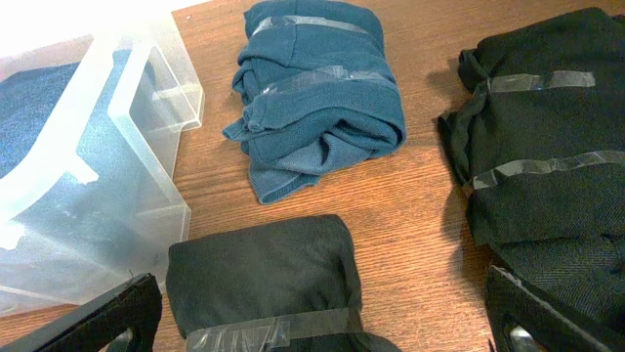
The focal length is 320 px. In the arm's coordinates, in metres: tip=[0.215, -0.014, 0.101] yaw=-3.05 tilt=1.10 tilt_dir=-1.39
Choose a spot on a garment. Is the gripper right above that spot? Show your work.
Garment: at (270, 270)
Spot straight below the gripper: (336, 342)
Offset right in the image ~ -0.037 m
Offset up in the image ~ 0.039 m
Image right, in the arm's axes = (cos(yaw), sin(yaw)) = (cos(-3.05), sin(-3.05)) = (-0.996, -0.091)
Image up, in the arm's axes = (-sin(yaw), cos(yaw)) = (0.091, -0.996)
Move = offset right * image right + offset up * image up = -0.037 * (-0.996, -0.091) + 0.039 * (0.091, -0.996) = (0.040, -0.035) m
New position = tip + move = (0.215, -0.014) + (0.040, -0.035) = (0.255, -0.049) m
Distance to move = sqrt(0.040**2 + (-0.035)**2) = 0.053 m
Lined up (within 0.02 m)? 0.053 >= 0.02, so no
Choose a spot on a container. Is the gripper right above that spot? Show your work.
Container: at (62, 141)
Spot straight below the gripper: (336, 342)
Offset right in the image ~ -0.101 m
Offset up in the image ~ 0.059 m
Image right, in the arm's axes = (cos(yaw), sin(yaw)) = (cos(-3.05), sin(-3.05)) = (-0.996, -0.091)
Image up, in the arm's axes = (-sin(yaw), cos(yaw)) = (0.091, -0.996)
Move = offset right * image right + offset up * image up = -0.101 * (-0.996, -0.091) + 0.059 * (0.091, -0.996) = (0.106, -0.050) m
New position = tip + move = (0.215, -0.014) + (0.106, -0.050) = (0.321, -0.064) m
Distance to move = sqrt(0.106**2 + (-0.050)**2) = 0.117 m
Lined up (within 0.02 m)? 0.117 >= 0.02, so no
